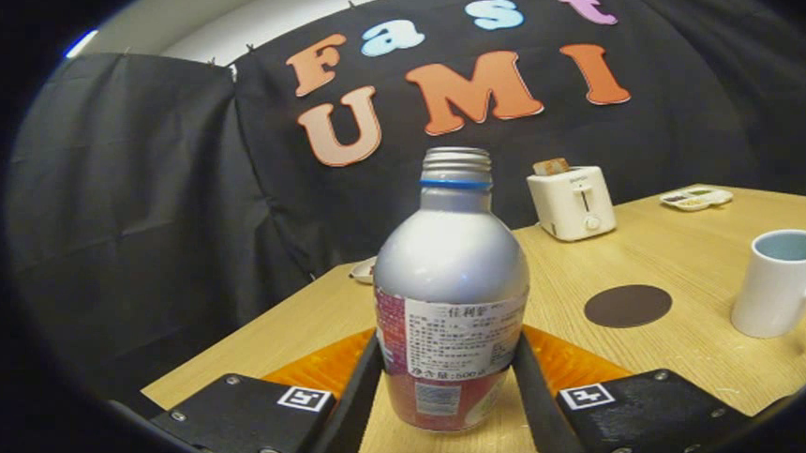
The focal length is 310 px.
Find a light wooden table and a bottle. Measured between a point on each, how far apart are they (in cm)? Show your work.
Light wooden table: pixel (674, 363), depth ≈ 16.3 cm
Bottle: pixel (450, 301), depth ≈ 10.3 cm
Difference in the image plane ≈ 20.6 cm
Depth difference = 16.3 − 10.3 = 6.0 cm
Total distance = √(difference in the image plane² + depth difference²) = √(20.6² + 6.0²) = 21.5 cm
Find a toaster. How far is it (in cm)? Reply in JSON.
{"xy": [572, 201], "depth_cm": 59.0}
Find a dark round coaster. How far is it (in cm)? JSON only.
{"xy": [627, 305], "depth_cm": 28.9}
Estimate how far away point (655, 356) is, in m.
0.185
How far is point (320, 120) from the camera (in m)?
1.016
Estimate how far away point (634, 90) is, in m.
0.817
